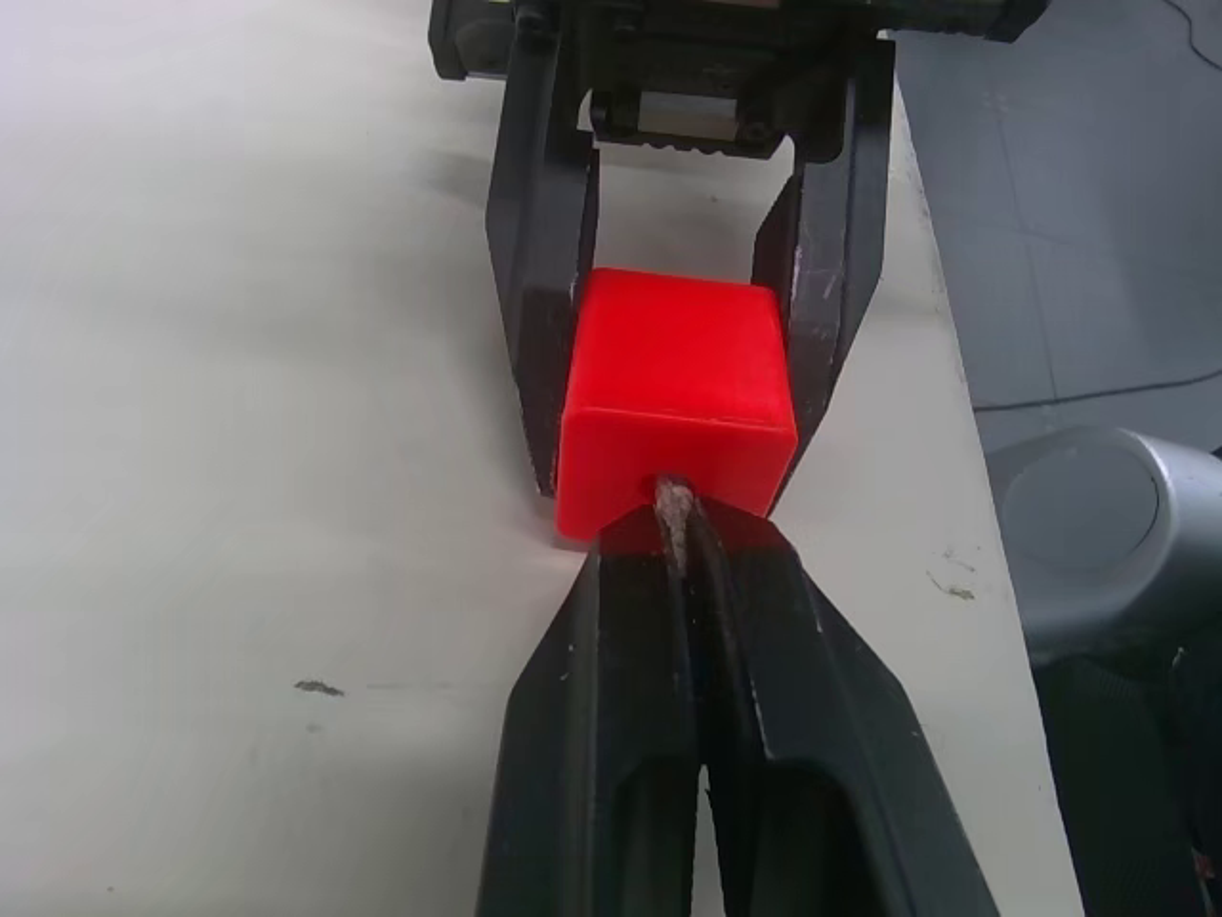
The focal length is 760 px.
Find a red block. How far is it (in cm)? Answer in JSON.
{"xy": [676, 377], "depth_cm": 10.0}
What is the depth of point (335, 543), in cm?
11.5
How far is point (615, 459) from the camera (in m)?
0.10
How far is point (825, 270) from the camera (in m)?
0.10
